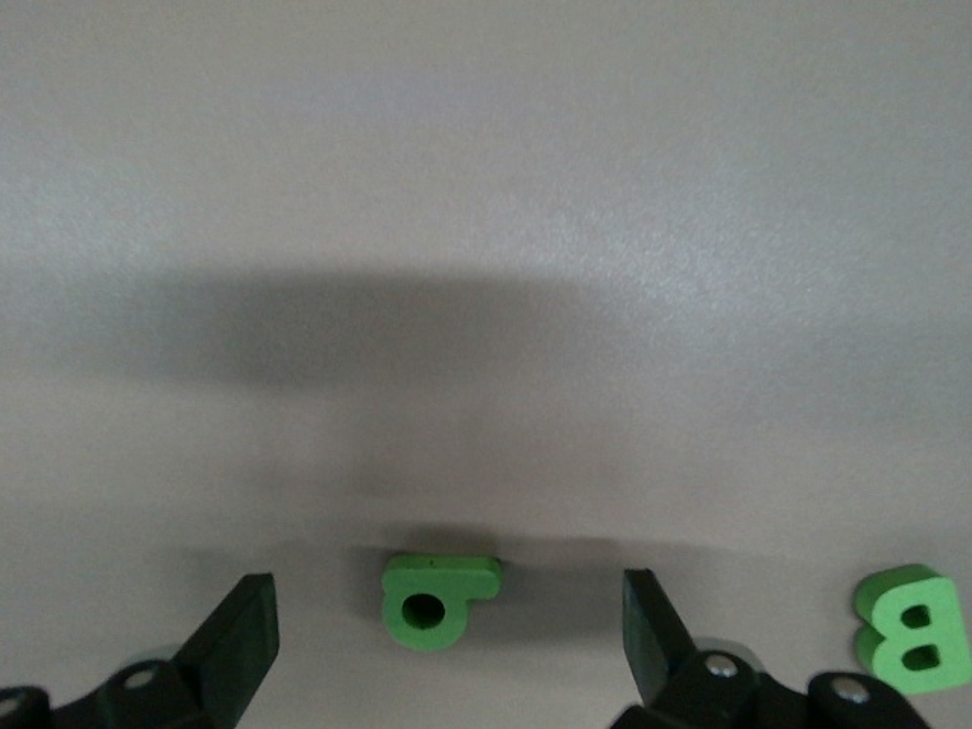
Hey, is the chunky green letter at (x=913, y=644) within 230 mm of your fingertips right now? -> Yes
